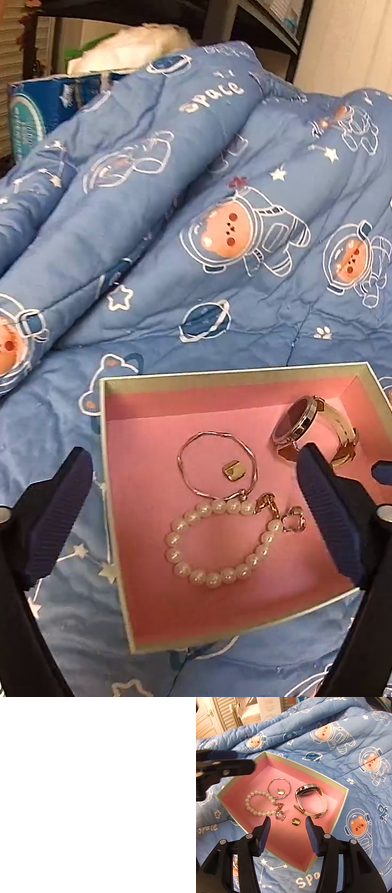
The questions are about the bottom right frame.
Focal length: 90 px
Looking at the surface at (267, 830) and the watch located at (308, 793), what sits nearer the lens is the surface at (267, 830).
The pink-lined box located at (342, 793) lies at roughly 15.7 centimeters from the camera.
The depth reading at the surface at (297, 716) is 18.2 centimeters.
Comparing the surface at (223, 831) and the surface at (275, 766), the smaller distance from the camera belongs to the surface at (223, 831).
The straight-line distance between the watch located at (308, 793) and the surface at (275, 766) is 10.8 centimeters.
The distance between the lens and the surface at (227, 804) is 15.5 centimeters.
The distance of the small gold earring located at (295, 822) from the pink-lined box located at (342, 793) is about 10.2 centimeters.
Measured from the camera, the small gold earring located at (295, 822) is 16.0 centimeters away.
